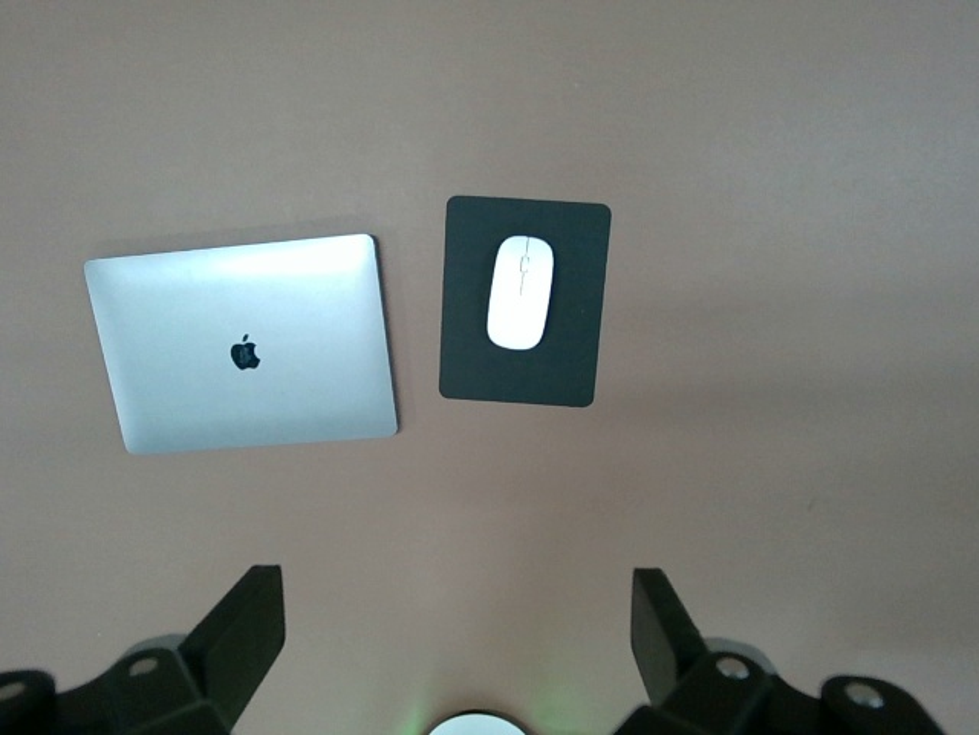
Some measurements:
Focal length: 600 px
Does the mouse seen at (525, 259) fit in 10 cm of space side to side? Return a boolean. True
What would a ruler say the mouse seen at (525, 259) is, lengthwise? That's around 11.4 cm.
